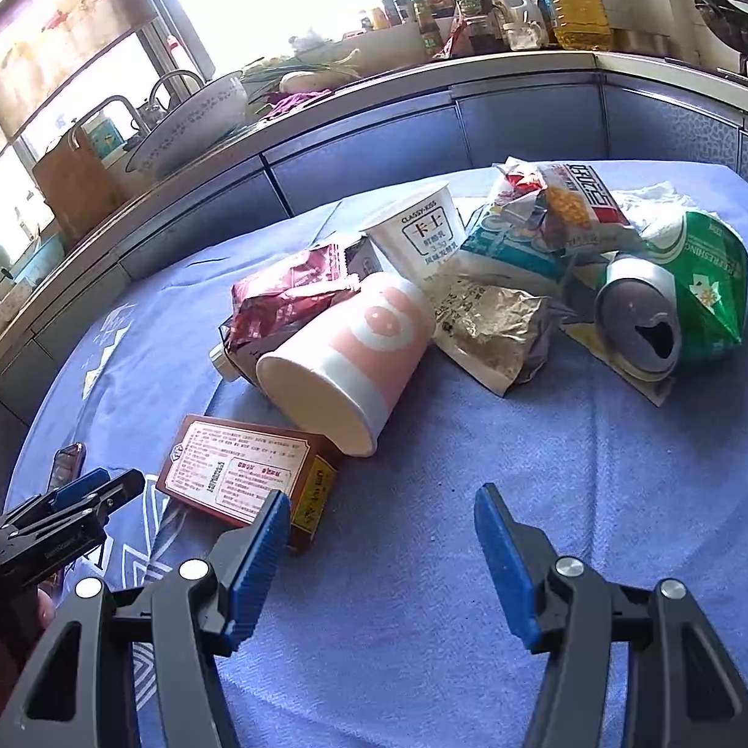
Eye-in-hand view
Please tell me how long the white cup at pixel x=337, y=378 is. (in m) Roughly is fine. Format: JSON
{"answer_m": 0.10}
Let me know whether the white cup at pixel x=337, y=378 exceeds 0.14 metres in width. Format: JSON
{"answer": false}
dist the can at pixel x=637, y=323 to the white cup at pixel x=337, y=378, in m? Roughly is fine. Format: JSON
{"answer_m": 0.14}
